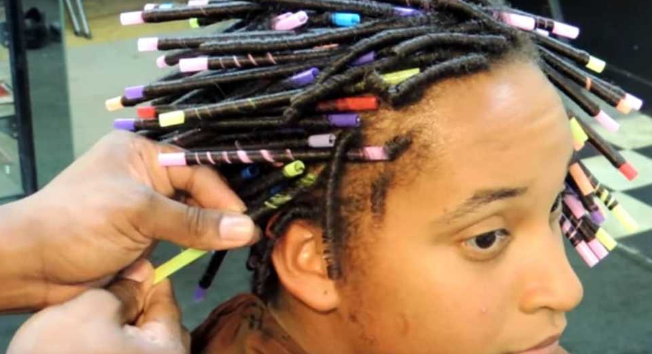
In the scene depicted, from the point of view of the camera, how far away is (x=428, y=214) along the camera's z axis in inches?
37.3

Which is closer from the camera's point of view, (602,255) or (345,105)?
(345,105)

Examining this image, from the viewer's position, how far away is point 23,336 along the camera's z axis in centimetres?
84

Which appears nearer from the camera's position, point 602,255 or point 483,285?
point 483,285

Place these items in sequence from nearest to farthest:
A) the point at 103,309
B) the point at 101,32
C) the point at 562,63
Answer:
the point at 103,309
the point at 562,63
the point at 101,32

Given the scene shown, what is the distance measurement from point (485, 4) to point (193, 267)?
4.89 feet

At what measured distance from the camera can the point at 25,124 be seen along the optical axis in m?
2.51

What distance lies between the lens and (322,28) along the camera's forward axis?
988 millimetres

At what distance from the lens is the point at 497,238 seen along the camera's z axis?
96cm

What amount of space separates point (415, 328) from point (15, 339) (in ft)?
1.22

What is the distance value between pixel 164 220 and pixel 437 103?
0.27 m

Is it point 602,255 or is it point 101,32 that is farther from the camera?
point 101,32

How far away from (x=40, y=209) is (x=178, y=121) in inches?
5.9

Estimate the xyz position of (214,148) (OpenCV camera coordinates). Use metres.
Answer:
(-0.11, -0.03, 0.98)

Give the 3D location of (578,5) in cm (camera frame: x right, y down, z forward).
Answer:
(92, -63, 369)

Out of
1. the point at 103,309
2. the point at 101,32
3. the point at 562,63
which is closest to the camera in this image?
the point at 103,309

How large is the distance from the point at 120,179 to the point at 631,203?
2.09 m

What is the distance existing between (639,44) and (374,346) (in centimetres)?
268

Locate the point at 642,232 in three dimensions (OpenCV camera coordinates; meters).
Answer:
(0.82, 0.14, 2.60)

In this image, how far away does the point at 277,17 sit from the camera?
39.6 inches

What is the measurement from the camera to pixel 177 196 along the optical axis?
3.30 feet

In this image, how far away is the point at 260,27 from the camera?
103cm

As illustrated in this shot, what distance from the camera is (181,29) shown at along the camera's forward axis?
291cm
